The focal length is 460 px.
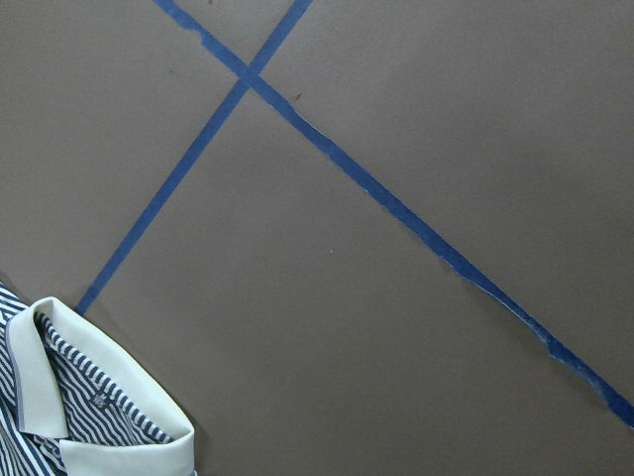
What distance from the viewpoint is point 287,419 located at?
31.2cm

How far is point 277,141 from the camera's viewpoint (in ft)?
1.01

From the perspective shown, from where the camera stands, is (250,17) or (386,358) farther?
(250,17)

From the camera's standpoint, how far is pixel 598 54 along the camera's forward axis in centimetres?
25.1

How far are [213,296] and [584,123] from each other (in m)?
0.26

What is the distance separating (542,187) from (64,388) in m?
0.37

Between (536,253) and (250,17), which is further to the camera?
(250,17)

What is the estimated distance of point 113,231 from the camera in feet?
1.15

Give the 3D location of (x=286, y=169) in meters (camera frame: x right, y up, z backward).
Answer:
(-0.021, 0.045, -0.307)

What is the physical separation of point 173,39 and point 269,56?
7.8 cm

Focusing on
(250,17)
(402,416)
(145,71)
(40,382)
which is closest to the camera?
(402,416)

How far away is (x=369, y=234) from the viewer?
0.29 metres

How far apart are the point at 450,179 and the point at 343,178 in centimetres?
6.6

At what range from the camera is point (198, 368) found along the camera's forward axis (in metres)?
0.33

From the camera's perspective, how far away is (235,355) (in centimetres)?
32.2

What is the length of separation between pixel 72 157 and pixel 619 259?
38.2cm

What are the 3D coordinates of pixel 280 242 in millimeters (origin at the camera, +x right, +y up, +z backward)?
(-25, -4, -310)

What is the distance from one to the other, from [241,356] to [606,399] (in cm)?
22.5

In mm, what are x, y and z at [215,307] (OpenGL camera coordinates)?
(-73, -51, -326)

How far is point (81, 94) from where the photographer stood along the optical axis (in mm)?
356

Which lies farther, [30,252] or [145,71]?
[30,252]

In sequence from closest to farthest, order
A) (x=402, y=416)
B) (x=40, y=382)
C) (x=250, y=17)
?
(x=402, y=416), (x=250, y=17), (x=40, y=382)

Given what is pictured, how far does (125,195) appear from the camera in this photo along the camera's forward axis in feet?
1.14
